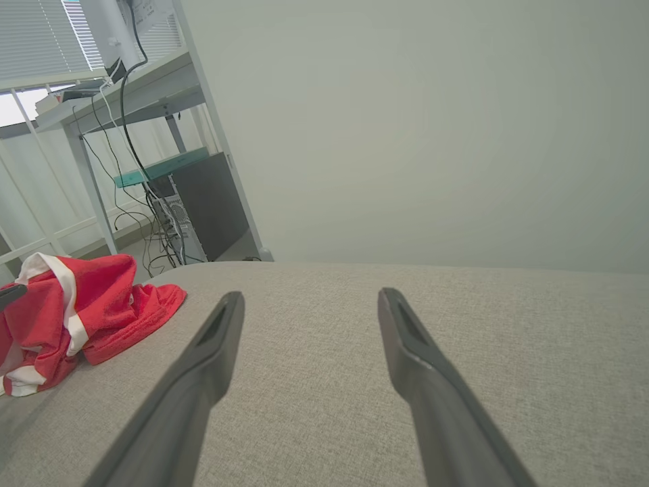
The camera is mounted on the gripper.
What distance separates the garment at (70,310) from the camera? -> 33.8 cm
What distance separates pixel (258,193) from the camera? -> 85.0 cm
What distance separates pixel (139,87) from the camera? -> 90.0 cm
